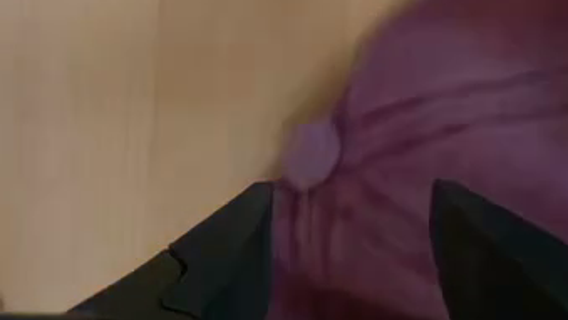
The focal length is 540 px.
Distance of the point at (305, 275) relative to the maroon fabric at (550, 138), in mm? Number only.
70
Give the depth of the maroon fabric at (550, 138) relative to the camera. Measure in mm. Number only.
132
Which is the more distant of the point at (210, 300) and the point at (305, 275)?
point at (305, 275)
Please tell me the depth of the point at (99, 245) as seen from the camera. Measure in mm. Number only.
148
How far is the point at (543, 221) located from the point at (242, 144), in mm? Number only.
77
Of the point at (242, 144) and the point at (146, 277), which has the smaller depth?
point at (146, 277)
Is the point at (543, 221) nearer to the camera than the point at (243, 265), or the other way round?
point at (243, 265)
